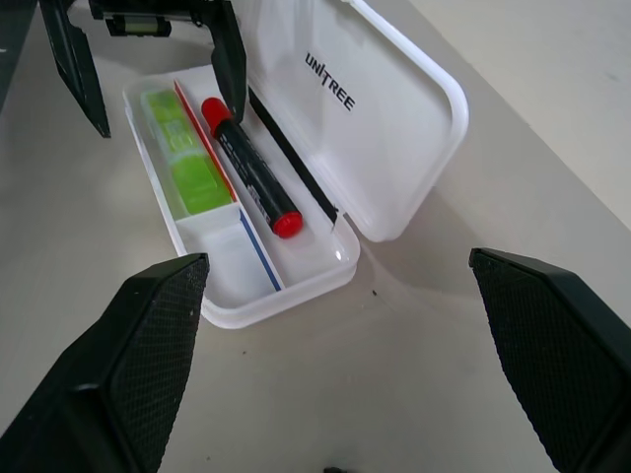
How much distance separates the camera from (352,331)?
0.201m

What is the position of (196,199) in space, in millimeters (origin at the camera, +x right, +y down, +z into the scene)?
(-69, -23, 238)

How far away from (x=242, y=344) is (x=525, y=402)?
14.1cm

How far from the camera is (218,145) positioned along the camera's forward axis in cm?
27.4

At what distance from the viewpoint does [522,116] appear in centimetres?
33.1

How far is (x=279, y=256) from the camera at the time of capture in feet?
0.732

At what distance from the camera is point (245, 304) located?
0.670 feet

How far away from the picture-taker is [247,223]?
225 mm

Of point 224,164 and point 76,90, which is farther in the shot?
point 224,164

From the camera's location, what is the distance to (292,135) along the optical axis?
265 mm

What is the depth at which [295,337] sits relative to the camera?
0.198 m

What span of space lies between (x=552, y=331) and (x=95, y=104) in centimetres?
21.7

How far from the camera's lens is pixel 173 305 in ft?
0.256

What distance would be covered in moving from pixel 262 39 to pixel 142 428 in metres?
0.270

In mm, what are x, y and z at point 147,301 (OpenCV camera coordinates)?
(-29, 11, 69)

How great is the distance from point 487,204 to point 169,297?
0.799ft

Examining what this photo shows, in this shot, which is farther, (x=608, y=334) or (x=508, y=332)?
(x=508, y=332)

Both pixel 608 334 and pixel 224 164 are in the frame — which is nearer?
pixel 608 334

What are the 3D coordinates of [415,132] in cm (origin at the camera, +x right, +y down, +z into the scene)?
(4.7, -4.7, 17.3)

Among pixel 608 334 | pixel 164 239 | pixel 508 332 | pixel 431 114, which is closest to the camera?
pixel 608 334

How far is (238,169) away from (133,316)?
194mm

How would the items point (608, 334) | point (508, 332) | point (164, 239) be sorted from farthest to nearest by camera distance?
point (164, 239)
point (508, 332)
point (608, 334)

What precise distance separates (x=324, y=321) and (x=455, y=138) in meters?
0.109
